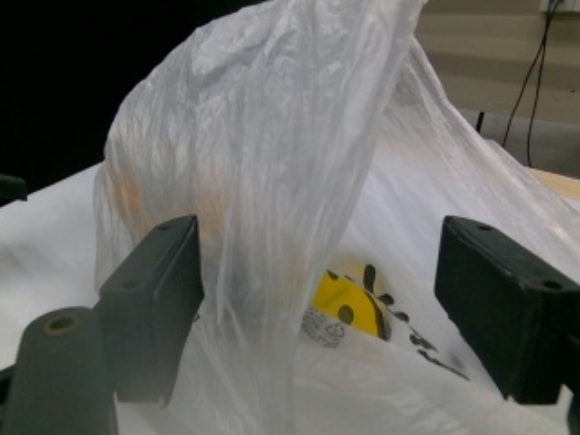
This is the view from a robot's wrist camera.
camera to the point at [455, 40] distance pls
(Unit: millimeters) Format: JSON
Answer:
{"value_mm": 1391}
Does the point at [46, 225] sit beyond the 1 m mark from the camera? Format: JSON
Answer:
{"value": false}
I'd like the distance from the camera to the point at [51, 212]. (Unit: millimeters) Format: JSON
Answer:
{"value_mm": 513}
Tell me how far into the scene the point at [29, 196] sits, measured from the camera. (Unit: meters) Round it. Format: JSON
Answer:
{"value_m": 0.56}
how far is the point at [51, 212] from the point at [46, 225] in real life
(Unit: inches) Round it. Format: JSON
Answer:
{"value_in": 1}
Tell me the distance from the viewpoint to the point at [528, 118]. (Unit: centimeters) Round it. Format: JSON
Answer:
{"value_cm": 142}
